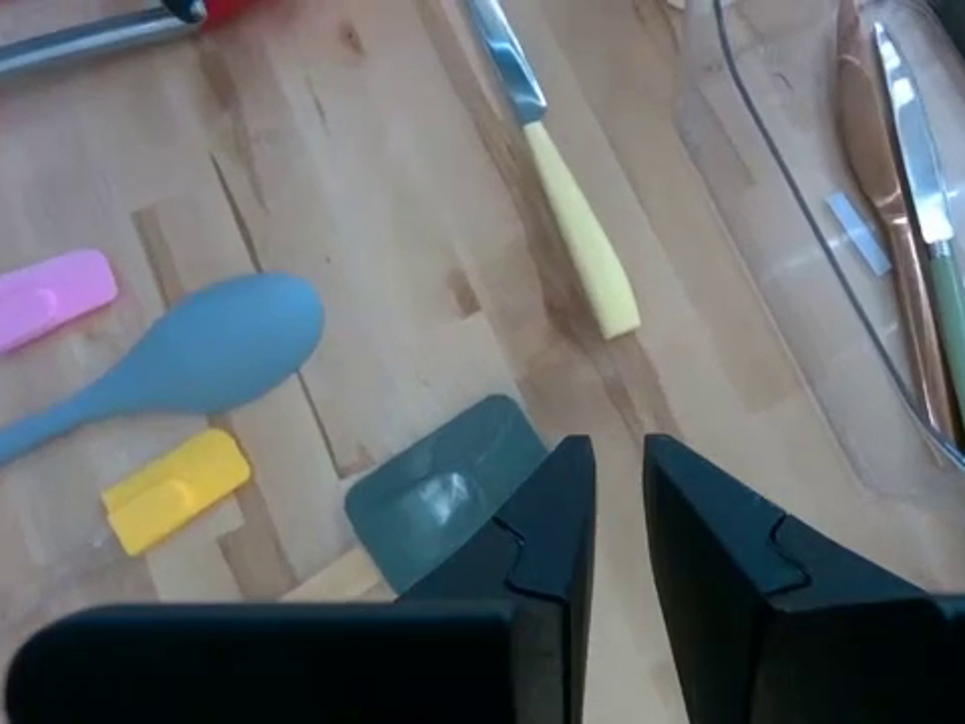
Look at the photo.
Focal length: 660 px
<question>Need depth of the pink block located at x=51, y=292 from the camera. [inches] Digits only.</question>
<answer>11.4</answer>
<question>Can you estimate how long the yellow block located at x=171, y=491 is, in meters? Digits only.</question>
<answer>0.059</answer>
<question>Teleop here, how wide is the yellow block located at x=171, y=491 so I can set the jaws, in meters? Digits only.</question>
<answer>0.031</answer>
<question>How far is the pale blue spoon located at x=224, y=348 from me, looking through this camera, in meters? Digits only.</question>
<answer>0.287</answer>
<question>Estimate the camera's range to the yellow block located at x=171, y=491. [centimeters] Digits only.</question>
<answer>27.5</answer>
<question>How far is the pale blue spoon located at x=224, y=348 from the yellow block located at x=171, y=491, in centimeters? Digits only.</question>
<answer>6.4</answer>
